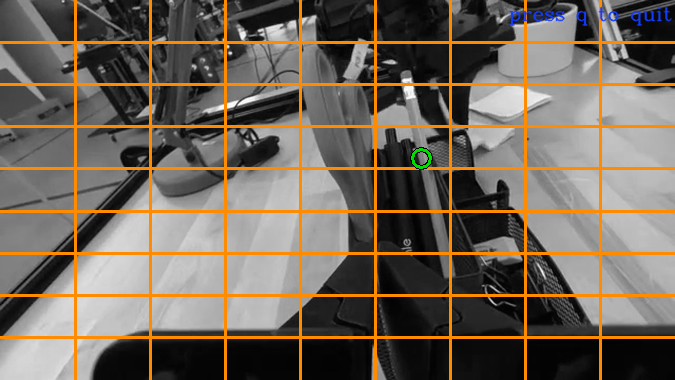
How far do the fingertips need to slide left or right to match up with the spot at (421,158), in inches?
right by 1.4 inches

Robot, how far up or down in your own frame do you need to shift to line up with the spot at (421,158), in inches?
up by 0.3 inches

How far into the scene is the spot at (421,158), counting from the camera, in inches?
7.7 inches

